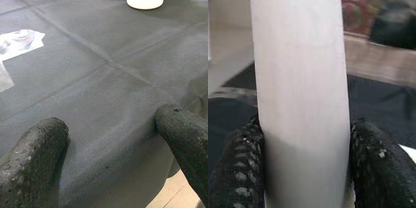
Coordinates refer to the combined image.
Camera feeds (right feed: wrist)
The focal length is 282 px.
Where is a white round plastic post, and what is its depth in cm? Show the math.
Location: (300, 91)
Endpoints: (260, 122), (348, 116)
Size in the image = sqrt((348 - 260)^2 + (122 - 116)^2) = 88 px
Real size ≈ 2.7 cm
Depth = focal length * real size / size in the image = 282 * 2.7 / 88 = 8.7 cm
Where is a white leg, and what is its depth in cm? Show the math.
Location: (300, 106)
Endpoints: (260, 122), (348, 116)
Size in the image = sqrt((348 - 260)^2 + (122 - 116)^2) = 88 px
Real size ≈ 2.8 cm
Depth = focal length * real size / size in the image = 282 * 2.8 / 88 = 9.0 cm
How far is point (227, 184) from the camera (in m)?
0.063
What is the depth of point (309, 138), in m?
0.082
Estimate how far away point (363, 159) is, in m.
0.077
